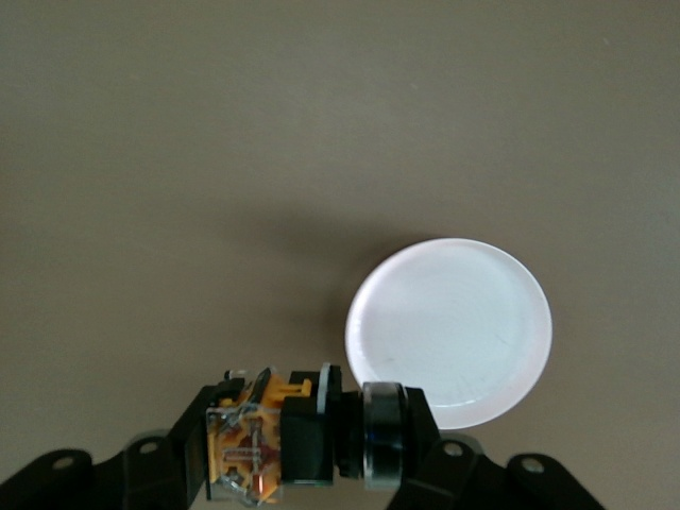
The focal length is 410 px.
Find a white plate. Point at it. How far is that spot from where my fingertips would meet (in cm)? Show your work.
Where the fingertips would meet: at (315, 406), depth ≈ 16.4 cm
White plate: at (449, 321), depth ≈ 38.5 cm
Ahead = object depth − fingertip depth = 38.5 − 16.4 = 22.1 cm
Right of the fingertips ≈ 11.1 cm
Down from the fingertips ≈ 0.1 cm
Distance = √(ahead² + right² + down²) = √(22.1² + 11.1² + 0.1²) = 24.7 cm
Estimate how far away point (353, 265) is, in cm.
37.8
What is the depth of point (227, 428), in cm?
12.9
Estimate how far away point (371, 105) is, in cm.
34.8
